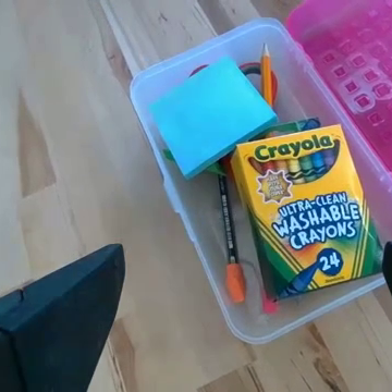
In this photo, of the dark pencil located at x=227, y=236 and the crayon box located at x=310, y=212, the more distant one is the dark pencil.
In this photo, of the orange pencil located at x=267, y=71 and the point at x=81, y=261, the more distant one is the orange pencil located at x=267, y=71.
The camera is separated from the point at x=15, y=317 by 6 cm.
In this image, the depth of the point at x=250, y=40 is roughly 28 cm.
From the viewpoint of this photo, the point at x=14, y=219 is 30 cm away.
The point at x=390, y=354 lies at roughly 21 cm from the camera.
